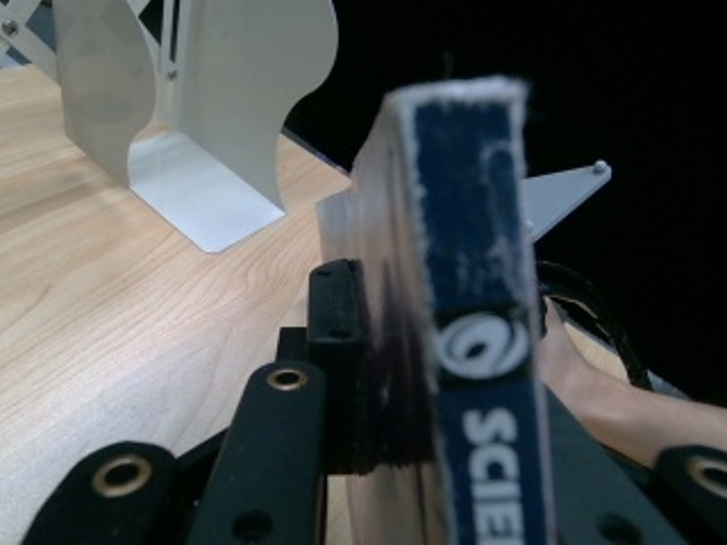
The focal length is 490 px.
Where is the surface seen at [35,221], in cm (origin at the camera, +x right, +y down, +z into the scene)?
(-21.9, -3.4, 31.0)

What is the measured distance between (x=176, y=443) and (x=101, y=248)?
0.481 feet

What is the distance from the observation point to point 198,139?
0.422m

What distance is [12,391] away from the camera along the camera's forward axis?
23.4 cm

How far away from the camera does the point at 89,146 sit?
337 millimetres

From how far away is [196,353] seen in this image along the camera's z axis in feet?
0.942

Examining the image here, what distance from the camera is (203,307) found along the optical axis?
312 mm

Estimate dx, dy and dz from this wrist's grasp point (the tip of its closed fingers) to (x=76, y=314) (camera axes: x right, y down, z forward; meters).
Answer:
(-0.168, 0.017, 0.162)

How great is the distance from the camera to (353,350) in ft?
0.275

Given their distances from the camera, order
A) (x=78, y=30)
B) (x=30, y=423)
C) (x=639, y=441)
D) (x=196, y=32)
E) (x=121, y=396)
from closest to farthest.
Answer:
(x=30, y=423) < (x=121, y=396) < (x=78, y=30) < (x=639, y=441) < (x=196, y=32)

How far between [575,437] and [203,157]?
1.342 ft

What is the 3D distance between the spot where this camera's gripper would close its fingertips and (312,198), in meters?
0.330

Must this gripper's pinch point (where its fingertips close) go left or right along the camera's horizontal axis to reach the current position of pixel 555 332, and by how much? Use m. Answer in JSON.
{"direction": "right", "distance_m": 0.119}

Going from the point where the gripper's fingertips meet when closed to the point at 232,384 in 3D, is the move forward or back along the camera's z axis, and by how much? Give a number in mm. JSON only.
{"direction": "forward", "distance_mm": 168}

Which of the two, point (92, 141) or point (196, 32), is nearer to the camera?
point (92, 141)

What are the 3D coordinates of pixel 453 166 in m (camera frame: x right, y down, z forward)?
(0.007, -0.009, 0.042)

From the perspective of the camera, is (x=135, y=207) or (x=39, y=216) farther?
(x=135, y=207)

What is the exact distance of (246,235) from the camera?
1.218 ft

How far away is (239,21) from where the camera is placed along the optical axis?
0.343 m

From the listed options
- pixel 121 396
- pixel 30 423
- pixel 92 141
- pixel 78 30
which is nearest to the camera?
pixel 30 423

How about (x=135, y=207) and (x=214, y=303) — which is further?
(x=135, y=207)

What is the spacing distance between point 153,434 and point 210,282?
11.2cm

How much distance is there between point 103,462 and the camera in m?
0.059

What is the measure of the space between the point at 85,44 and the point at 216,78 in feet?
0.362

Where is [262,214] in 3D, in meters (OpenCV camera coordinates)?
(-0.082, -0.047, 0.394)

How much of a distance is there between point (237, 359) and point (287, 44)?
0.700 ft

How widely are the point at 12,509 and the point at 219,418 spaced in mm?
101
